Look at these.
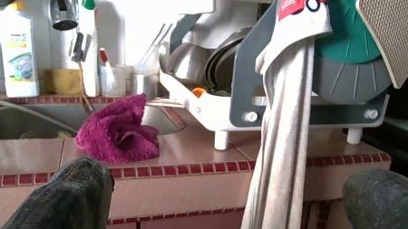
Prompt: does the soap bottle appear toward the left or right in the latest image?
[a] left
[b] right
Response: a

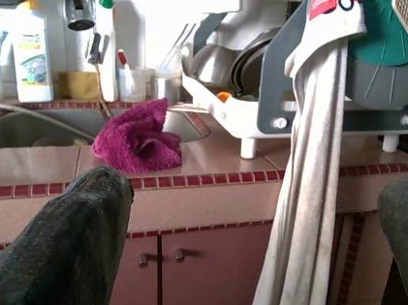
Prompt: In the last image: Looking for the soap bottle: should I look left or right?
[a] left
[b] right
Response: a

